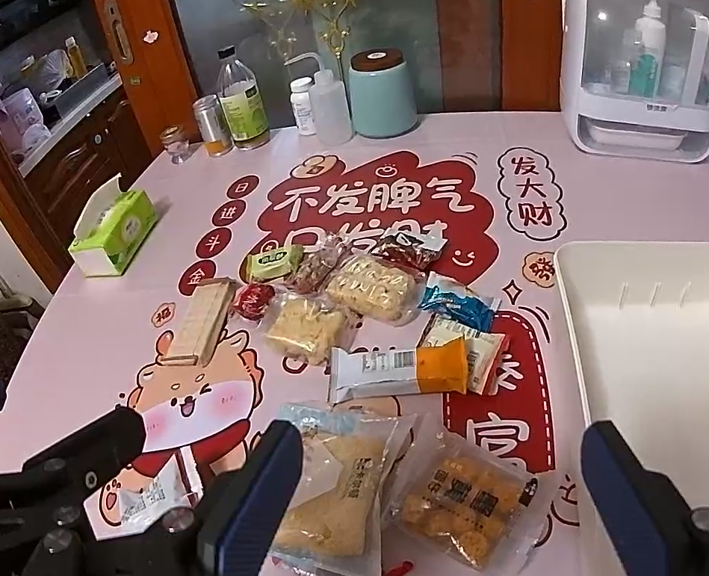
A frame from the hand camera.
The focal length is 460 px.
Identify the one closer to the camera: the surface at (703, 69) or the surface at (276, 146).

the surface at (703, 69)

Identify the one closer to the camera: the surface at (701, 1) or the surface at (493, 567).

the surface at (493, 567)

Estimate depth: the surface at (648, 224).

49.0 cm

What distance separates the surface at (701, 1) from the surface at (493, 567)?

72.3 cm

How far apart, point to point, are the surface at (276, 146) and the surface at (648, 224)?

62.7 cm

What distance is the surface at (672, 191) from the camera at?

52.5 cm

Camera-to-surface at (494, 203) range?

57.1 cm

